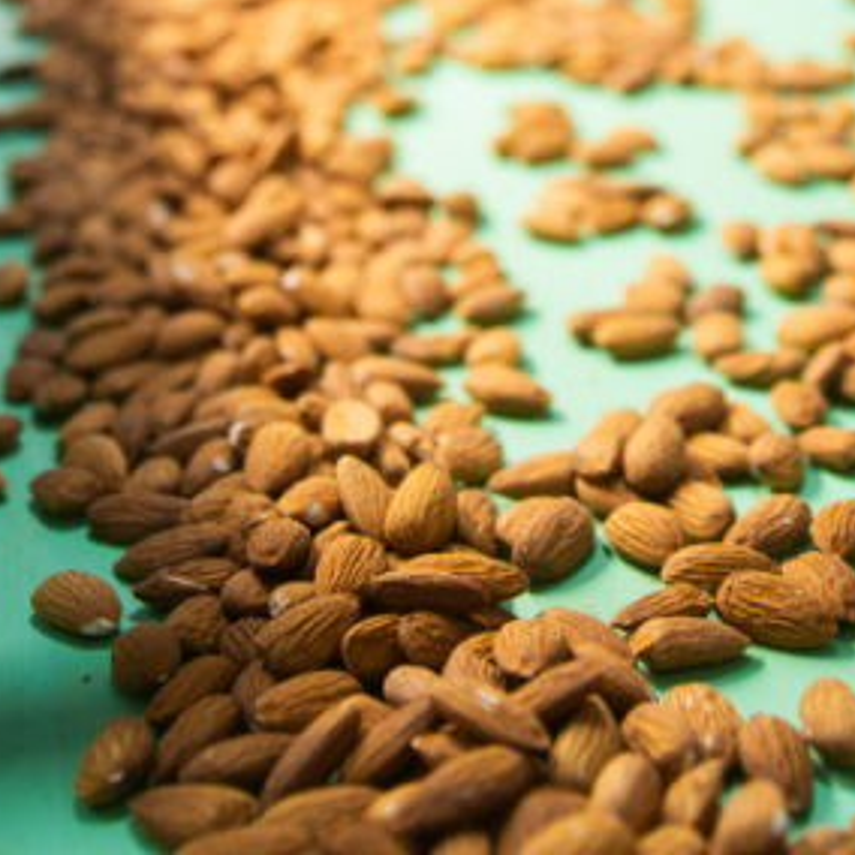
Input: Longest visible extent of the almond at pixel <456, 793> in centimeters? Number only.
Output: 2.3
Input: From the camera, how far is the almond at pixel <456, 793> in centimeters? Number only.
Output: 27.0
